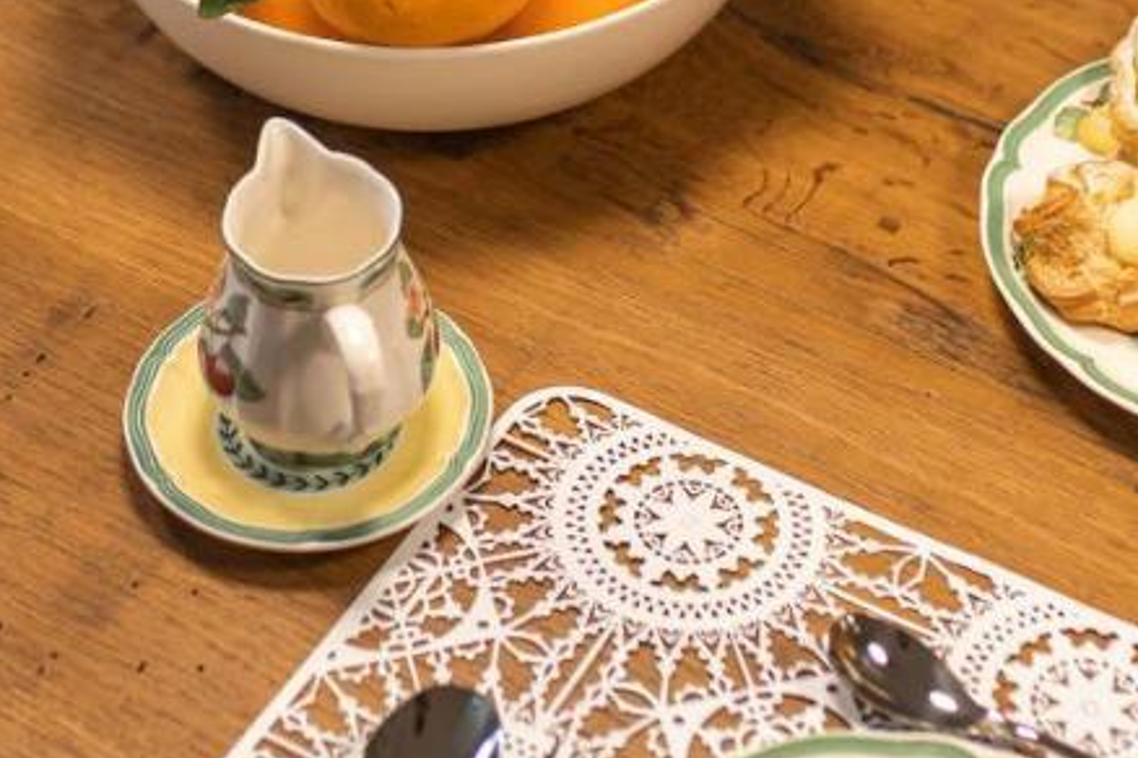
the fruit bowl at [455, 68] depth (from camera):
1.37 metres
the white lace placemat at [718, 671] distance from lens:
1.24 metres
the point at [1134, 294] range from camera:
1.31 metres
the point at [253, 556] z distance from camera:
1.28 metres
distance camera to the point at [232, 450]:
1.30 metres
